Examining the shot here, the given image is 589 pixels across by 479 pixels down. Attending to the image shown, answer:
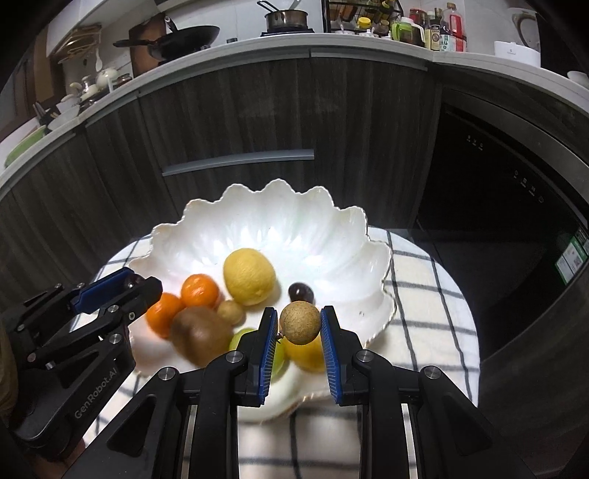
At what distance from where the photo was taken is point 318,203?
0.283 m

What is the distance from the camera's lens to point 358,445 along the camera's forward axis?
0.142 meters

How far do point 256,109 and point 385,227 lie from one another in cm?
67.3

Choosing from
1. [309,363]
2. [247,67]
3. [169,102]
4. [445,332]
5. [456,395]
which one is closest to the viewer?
[456,395]

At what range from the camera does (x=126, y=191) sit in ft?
2.582

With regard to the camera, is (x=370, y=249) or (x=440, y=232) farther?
(x=440, y=232)

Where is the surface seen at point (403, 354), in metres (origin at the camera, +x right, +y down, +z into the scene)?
(0.108, 0.103, 0.199)

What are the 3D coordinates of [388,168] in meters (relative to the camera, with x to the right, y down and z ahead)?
(0.319, -0.298, 0.713)

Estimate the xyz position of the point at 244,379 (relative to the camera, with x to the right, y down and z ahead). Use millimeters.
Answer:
(-18, 43, 67)

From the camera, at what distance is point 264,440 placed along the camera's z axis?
5.96 inches

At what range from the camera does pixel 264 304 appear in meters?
0.244

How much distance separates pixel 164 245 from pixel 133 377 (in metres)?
0.173

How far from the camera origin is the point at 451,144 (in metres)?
0.490

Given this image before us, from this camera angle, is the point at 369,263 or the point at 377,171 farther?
the point at 377,171

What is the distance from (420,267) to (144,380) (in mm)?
373

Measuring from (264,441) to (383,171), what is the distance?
806 millimetres

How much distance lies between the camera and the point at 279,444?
14.9 cm

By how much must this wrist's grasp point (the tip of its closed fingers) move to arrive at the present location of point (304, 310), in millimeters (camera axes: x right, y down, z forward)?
(2, -8, -17)

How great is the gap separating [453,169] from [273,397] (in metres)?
0.685

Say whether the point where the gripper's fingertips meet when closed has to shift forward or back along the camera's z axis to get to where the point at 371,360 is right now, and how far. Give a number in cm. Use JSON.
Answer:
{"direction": "back", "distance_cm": 5.9}

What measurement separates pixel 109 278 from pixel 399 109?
0.782m

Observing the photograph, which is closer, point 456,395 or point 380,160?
point 456,395

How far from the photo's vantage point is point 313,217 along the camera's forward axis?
0.288 metres

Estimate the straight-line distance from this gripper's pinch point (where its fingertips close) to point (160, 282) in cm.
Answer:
10.3

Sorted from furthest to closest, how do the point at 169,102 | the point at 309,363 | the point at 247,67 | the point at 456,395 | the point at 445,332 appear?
1. the point at 169,102
2. the point at 247,67
3. the point at 445,332
4. the point at 309,363
5. the point at 456,395

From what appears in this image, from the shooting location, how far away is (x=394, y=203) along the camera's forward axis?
817 mm

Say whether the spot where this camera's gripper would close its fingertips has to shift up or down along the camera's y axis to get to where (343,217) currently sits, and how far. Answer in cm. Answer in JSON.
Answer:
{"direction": "up", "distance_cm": 7.9}
